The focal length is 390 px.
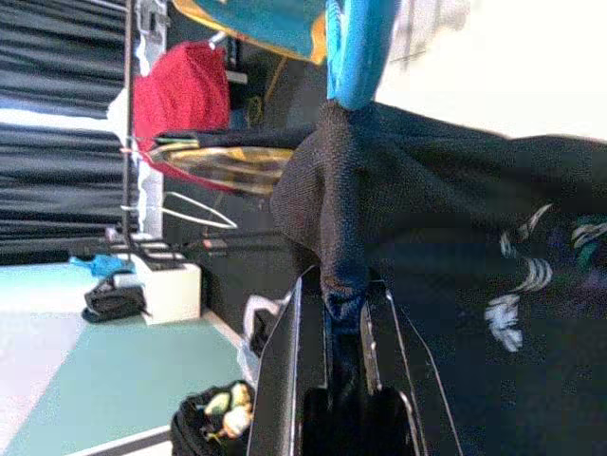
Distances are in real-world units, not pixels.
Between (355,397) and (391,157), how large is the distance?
0.06 m

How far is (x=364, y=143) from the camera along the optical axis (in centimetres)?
8.8

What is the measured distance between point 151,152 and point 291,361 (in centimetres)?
92.5

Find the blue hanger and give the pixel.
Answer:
[356,47]

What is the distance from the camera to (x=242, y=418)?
1.12m

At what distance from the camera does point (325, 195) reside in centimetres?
8.6

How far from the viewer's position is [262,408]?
6.7cm

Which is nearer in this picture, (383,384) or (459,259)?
(383,384)

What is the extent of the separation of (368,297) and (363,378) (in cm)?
1.7

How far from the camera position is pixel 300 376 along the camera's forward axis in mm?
66

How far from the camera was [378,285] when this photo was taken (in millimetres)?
88

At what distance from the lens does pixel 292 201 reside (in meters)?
0.10

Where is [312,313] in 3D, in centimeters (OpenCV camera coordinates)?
(0.2, 1.7, 7.7)

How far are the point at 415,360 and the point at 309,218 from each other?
41 mm

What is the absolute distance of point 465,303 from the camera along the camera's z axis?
0.13 meters

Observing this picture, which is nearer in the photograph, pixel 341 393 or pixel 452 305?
pixel 341 393

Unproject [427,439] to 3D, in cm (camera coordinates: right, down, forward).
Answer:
(1.9, 3.2, 5.7)

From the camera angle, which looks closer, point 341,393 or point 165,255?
point 341,393
